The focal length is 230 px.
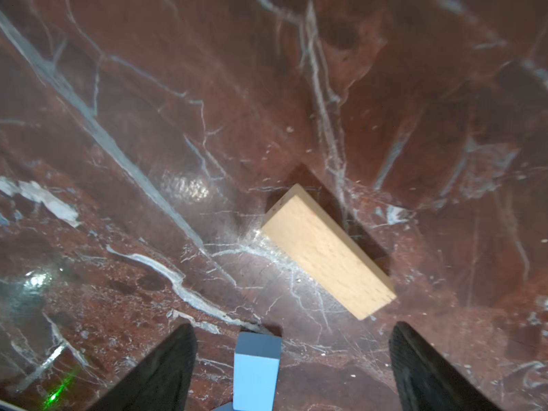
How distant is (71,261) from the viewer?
6.04 inches

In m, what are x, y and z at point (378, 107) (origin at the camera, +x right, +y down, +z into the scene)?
(0.045, -0.039, 0.094)

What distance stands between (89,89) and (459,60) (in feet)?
0.51

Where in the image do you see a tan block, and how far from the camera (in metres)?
(328, 250), 0.110 metres

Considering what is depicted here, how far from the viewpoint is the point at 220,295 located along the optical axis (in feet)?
0.49

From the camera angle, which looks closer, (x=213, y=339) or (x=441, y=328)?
(x=441, y=328)

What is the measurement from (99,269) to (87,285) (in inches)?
0.73

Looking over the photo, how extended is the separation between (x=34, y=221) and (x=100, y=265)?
0.134 ft

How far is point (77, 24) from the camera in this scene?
99 millimetres

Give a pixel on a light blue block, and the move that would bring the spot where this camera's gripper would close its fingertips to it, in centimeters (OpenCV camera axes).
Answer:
(257, 370), offset (-1.8, 5.0, 5.6)

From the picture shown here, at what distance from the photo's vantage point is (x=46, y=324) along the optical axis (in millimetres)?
182

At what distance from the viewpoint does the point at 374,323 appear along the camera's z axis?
0.468ft

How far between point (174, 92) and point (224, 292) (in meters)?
0.11

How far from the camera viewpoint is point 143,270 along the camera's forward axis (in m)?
0.15

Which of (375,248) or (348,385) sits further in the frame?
(348,385)

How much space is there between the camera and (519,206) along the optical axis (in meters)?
0.10

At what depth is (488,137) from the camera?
9.2cm

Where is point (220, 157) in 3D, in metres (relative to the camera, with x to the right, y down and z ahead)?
(-0.025, -0.022, 0.113)

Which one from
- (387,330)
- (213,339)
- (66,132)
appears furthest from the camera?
(213,339)
